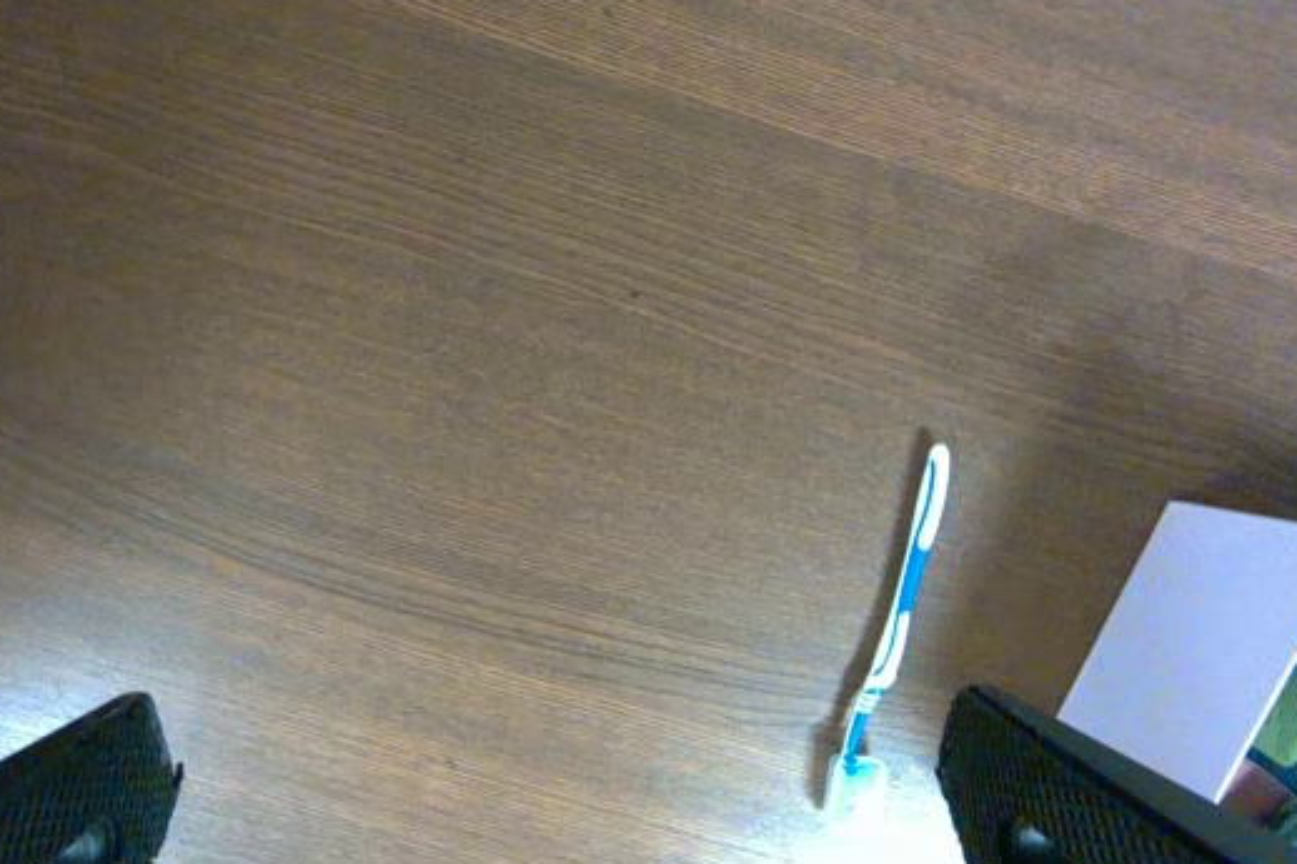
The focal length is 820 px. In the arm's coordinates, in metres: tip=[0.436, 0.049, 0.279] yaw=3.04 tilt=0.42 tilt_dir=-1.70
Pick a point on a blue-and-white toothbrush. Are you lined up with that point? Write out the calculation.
Blue-and-white toothbrush: at (855, 800)
Spot straight below the gripper: (555, 496)
Offset right in the image ≈ 0.147 m
Offset up in the image ≈ -0.146 m
Image right, in the arm's axes = (cos(yaw), sin(yaw)) = (cos(3.04), sin(3.04)) = (-0.995, 0.101)
Image up, in the arm's axes = (-sin(yaw), cos(yaw)) = (-0.101, -0.995)
Move = offset right * image right + offset up * image up = 0.147 * (-0.995, 0.101) + (-0.146) * (-0.101, -0.995) = (-0.132, 0.160) m
Target = tip + move = (0.436, 0.049) + (-0.132, 0.160) = (0.304, 0.209) m
Length of the move = sqrt((-0.132)^2 + 0.160^2) = 0.207 m
Lined up (within 0.02 m)? 0.207 >= 0.02, so no
